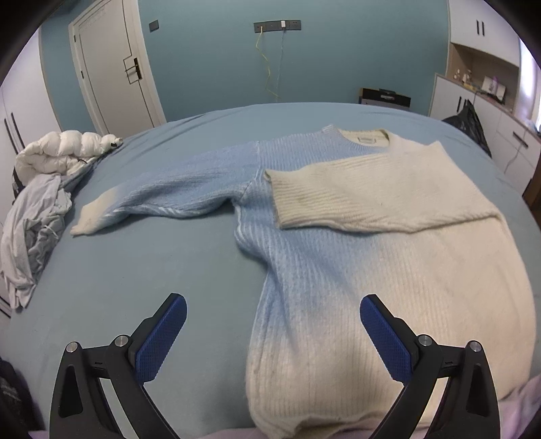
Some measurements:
(1) How far does the point at (96,232) lie from the point of view of this shot, in inches?
Solution: 13.6 inches.
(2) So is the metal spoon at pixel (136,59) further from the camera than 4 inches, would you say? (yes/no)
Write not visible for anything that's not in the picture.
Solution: not visible
(3) closer to camera: the point at (312,221) or the point at (303,349)?
Solution: The point at (303,349).
(4) Do you have the blue bed in sight? (yes/no)
Solution: Yes.
(5) Does this frame include the blue-and-cream knit sweater? (yes/no)
Solution: Yes.
